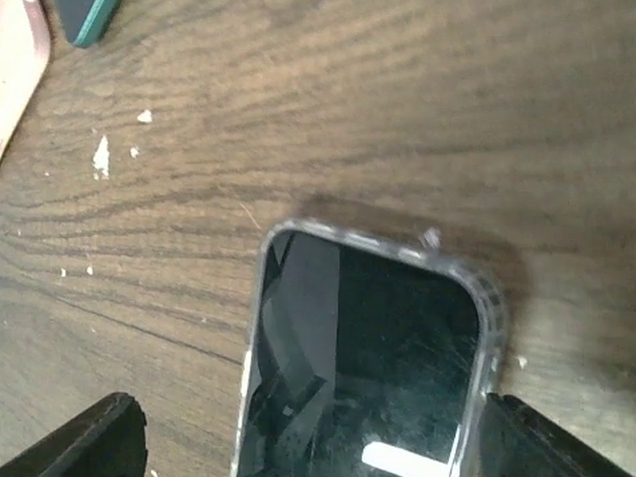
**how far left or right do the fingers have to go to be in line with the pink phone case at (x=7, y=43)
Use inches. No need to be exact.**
7 inches to the left

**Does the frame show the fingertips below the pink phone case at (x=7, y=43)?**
yes

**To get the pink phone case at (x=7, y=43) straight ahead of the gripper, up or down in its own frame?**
up

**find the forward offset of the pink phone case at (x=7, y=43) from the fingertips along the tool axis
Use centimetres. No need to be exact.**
about 26 centimetres

